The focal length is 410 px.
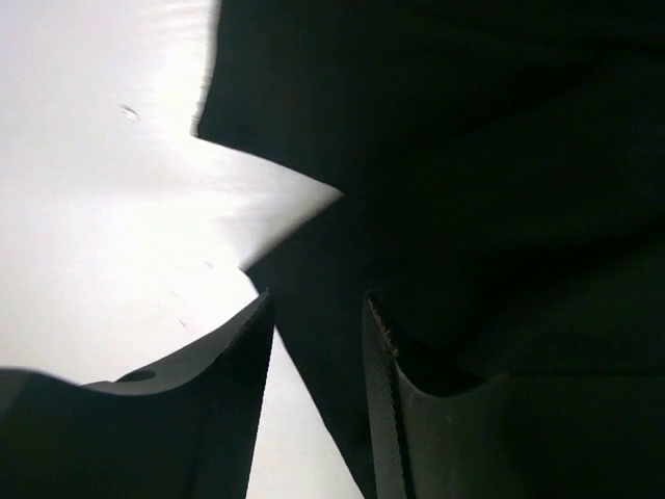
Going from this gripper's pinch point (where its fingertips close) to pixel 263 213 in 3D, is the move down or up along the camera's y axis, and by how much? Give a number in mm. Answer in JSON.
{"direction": "up", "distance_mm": 37}

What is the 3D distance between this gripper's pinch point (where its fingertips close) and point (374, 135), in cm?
8.2

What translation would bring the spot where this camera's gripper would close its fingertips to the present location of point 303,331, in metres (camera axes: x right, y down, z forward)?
(-0.010, 0.027, 0.081)

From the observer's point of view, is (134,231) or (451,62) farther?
(134,231)

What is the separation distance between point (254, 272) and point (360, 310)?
0.06 metres

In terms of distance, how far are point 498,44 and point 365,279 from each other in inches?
4.76

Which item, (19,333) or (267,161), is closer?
(267,161)

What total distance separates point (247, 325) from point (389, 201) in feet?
0.36

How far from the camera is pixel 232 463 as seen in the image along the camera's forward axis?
0.289 feet

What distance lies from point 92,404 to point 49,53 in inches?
8.09

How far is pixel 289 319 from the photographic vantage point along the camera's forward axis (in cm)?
22.8

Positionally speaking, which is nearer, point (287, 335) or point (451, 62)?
point (451, 62)

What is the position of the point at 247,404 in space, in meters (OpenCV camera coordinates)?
(-0.022, 0.039, 0.104)

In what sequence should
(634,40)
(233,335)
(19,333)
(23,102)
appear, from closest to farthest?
1. (233,335)
2. (634,40)
3. (23,102)
4. (19,333)

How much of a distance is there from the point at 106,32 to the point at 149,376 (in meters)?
0.17

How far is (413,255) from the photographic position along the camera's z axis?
20.5 centimetres

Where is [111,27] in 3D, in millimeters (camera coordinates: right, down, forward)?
(-97, -100, 178)

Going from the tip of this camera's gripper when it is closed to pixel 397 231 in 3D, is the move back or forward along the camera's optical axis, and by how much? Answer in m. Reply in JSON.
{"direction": "forward", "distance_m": 0.052}

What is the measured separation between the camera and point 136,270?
8.93 inches

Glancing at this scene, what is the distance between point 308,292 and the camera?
0.22 meters

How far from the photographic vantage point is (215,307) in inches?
9.16

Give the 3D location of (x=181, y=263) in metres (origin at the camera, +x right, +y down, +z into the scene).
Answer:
(-0.083, 0.006, 0.223)

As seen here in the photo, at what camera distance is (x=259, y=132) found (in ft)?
0.62

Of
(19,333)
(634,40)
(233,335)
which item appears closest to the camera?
(233,335)

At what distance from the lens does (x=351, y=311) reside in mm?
222

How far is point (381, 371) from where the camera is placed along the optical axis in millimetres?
87

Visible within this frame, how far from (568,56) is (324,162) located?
0.360 ft
